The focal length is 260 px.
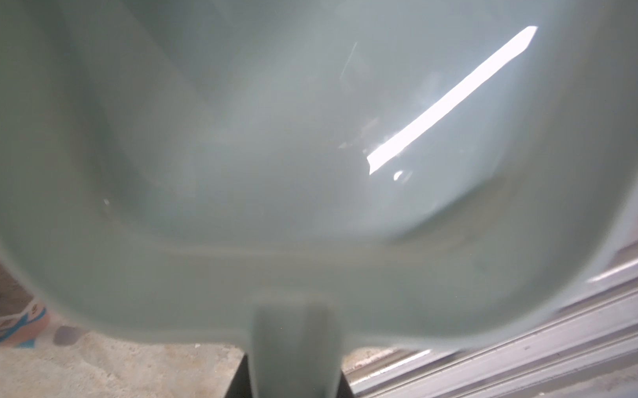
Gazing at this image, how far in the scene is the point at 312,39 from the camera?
0.061 meters

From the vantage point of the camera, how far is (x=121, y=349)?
0.105 m

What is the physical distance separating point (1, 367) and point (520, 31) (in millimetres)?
226

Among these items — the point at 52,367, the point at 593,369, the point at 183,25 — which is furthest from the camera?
the point at 593,369

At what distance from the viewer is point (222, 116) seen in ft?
0.217

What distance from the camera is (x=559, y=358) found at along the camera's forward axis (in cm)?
13.2

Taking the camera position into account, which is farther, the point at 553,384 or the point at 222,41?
the point at 553,384

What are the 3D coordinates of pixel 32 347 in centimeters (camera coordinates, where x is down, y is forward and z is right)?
(6.1, 9.8, -12.6)

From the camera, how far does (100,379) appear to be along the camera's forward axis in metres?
0.115

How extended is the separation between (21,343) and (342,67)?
0.162 m

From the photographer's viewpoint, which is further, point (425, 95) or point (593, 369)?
point (593, 369)

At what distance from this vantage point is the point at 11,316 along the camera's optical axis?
0.087m

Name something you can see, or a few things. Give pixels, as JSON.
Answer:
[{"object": "pale blue dustpan", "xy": [287, 136]}]

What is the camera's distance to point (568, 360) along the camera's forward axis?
13.3 centimetres

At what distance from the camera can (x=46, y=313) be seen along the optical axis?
3.54 inches

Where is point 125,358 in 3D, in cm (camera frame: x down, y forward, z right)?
(6.8, 10.9, -8.8)

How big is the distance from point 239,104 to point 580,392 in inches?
7.77
